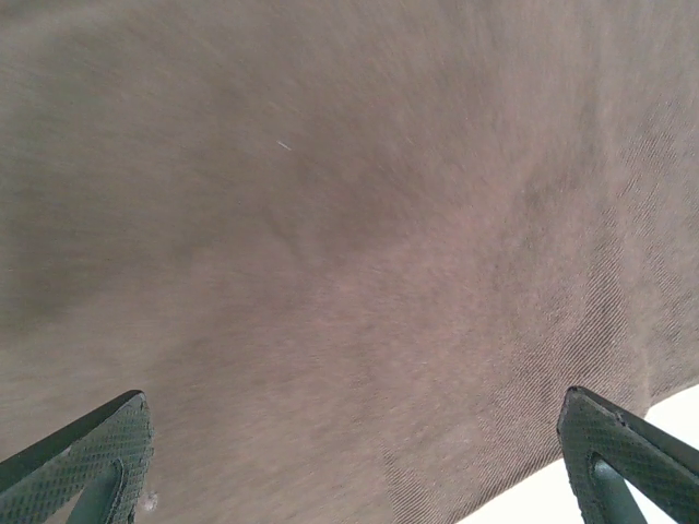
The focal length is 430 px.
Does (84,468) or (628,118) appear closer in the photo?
(84,468)

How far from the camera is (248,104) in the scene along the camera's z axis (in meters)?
0.148

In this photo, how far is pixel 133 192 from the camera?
144mm

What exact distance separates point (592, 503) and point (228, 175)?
0.451 feet

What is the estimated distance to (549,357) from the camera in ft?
0.601

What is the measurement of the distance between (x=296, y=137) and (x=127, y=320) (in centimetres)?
8.6

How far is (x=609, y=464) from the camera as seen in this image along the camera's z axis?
77 mm

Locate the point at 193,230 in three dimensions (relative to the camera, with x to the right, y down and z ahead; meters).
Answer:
(-0.054, -0.012, 0.150)

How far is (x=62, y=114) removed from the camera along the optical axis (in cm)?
13.4

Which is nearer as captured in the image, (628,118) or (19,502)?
(19,502)

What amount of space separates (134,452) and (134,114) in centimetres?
10.5

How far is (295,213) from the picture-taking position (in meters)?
0.155

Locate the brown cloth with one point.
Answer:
(328,218)

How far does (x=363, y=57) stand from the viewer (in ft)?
0.490

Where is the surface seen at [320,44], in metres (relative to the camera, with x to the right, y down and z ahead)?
(-0.010, -0.077, 0.148)

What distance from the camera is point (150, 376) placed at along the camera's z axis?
5.72 inches

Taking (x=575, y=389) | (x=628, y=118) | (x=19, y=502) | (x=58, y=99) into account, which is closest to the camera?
(x=19, y=502)

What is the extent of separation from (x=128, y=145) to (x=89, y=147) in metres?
0.012
